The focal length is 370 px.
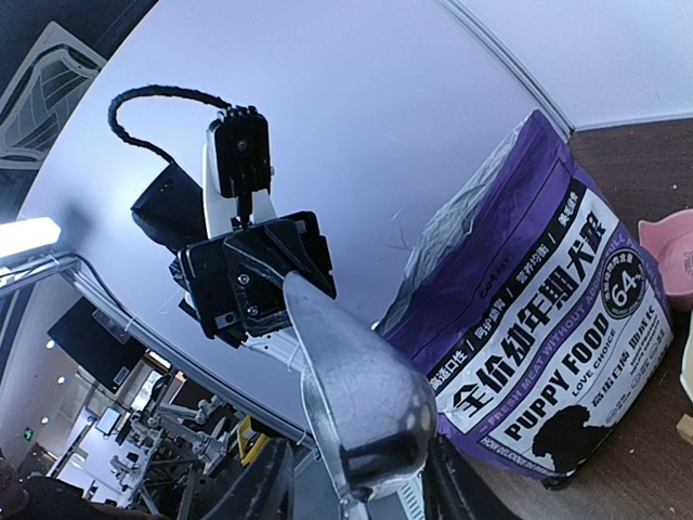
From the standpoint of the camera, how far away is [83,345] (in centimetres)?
70.3

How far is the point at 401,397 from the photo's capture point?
0.098m

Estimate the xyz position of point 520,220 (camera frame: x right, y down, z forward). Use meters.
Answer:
(0.124, -0.027, 0.250)

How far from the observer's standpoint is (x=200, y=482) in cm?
304.4

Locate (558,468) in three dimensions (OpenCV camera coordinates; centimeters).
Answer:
(20.8, 21.3, 28.8)

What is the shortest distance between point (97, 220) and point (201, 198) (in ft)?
1.856

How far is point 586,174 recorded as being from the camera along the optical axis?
0.261 metres

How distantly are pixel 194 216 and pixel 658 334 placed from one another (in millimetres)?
451

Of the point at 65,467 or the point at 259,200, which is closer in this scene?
the point at 259,200

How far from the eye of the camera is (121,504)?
2.410 meters

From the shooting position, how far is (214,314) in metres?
0.229

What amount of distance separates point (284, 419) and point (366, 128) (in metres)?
0.683

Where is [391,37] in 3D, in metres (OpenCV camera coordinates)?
(0.087, -0.482, 0.703)

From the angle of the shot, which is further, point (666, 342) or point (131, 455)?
point (131, 455)

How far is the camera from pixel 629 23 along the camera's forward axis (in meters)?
0.413

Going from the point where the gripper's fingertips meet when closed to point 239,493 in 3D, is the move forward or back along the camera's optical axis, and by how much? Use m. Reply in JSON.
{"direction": "back", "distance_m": 0.029}

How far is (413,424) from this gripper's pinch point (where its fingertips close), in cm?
1.8

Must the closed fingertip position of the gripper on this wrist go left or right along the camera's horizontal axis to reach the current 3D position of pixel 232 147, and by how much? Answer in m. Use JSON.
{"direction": "left", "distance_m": 0.072}

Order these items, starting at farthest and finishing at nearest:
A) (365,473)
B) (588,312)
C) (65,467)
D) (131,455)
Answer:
(131,455)
(65,467)
(588,312)
(365,473)

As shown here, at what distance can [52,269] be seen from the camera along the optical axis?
1.906 feet

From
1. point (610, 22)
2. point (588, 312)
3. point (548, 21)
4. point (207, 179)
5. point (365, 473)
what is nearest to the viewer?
point (365, 473)

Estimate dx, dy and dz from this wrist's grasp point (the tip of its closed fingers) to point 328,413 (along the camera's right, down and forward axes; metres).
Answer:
(-0.008, -0.013, 0.001)

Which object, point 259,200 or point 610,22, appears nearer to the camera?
point 259,200

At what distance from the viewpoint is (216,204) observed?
0.232 m

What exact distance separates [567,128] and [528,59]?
0.211m

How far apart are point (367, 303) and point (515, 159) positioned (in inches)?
23.03

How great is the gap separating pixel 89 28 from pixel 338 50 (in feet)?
8.581
